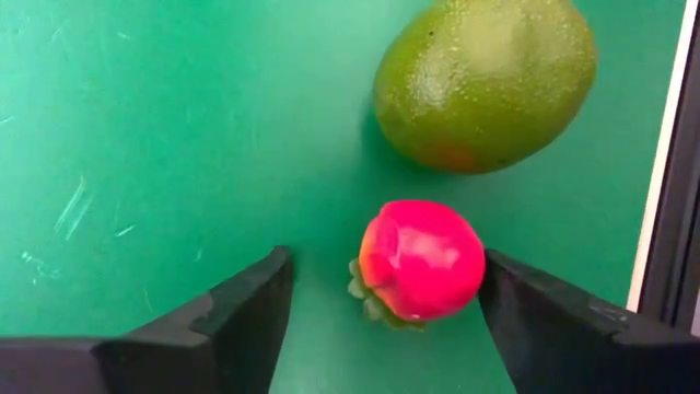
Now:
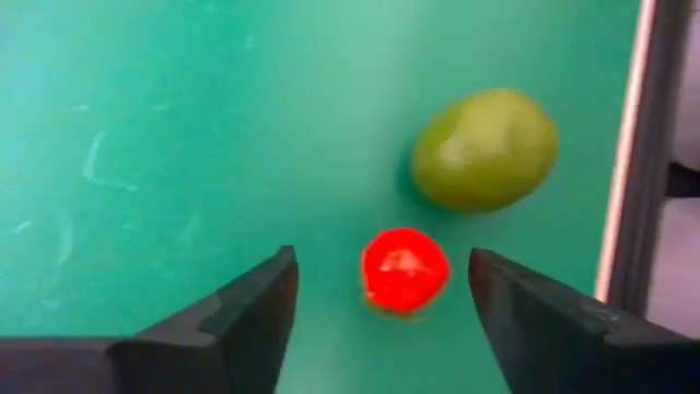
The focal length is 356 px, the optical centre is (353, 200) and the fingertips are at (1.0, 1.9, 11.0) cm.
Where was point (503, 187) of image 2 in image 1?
[512, 130]
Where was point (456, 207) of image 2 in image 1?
[443, 165]
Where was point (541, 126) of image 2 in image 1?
[571, 27]
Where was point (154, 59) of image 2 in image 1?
out of view
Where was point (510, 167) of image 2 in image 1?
[520, 97]
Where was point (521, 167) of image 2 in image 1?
[536, 98]
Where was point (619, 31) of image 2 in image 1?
out of view
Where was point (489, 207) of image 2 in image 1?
[493, 161]
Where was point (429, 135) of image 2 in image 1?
[396, 56]
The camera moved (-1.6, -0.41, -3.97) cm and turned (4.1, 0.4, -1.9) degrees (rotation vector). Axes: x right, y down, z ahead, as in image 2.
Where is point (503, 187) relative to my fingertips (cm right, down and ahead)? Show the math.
In image 1: (512, 130)
Lens distortion: small
Without the rotation = (512, 130) rotated by (-4.1, -0.4, 1.9) degrees = (509, 161)
Parallax in y = 161 - 187 = -26 px
Pixels from centre = 161 - 200 = -39 px
Depth = (focal length × move down - pixels from centre × move ahead) / parallax = (356 × (-0.41) - (-39) × (-3.97)) / (-26) = (-145.96 - 154.83) / (-26) = -300.79 / (-26) = 11.6 cm
Right of the camera = (x - centre x) × depth / focal length = (503 - 353) × 11.6 / 356 = 4.9 cm
Down from the camera = (y - centre y) × depth / focal length = (187 - 200) × 11.6 / 356 = -0.4 cm
From the fingertips = (right, down, depth) - fingertips = (4.9, -0.4, 11.6) - (1.0, 1.9, 11.0) = (3.9, -2.3, 0.6) cm
Is that point where the fingertips would close? no
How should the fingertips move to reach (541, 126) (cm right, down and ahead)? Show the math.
In image 1: (571, 27)
Lens distortion: small
Without the rotation = (571, 27) rotated by (-4.1, -0.4, 1.9) degrees = (566, 65)
Parallax in y = 65 - 126 = -61 px
Pixels from centre = 65 - 200 = -135 px
Depth = (focal length × move down - pixels from centre × move ahead) / parallax = (356 × (-0.41) - (-135) × (-3.97)) / (-61) = (-145.96 - 535.95) / (-61) = -681.91 / (-61) = 11.2 cm
Right of the camera = (x - centre x) × depth / focal length = (541 - 353) × 11.2 / 356 = 5.9 cm
Down from the camera = (y - centre y) × depth / focal length = (126 - 200) × 11.2 / 356 = -2.3 cm
From the fingertips = (right, down, depth) - fingertips = (5.9, -2.3, 11.2) - (1.0, 1.9, 11.0) = (4.9, -4.2, 0.2) cm
Is that point where the fingertips would close? no
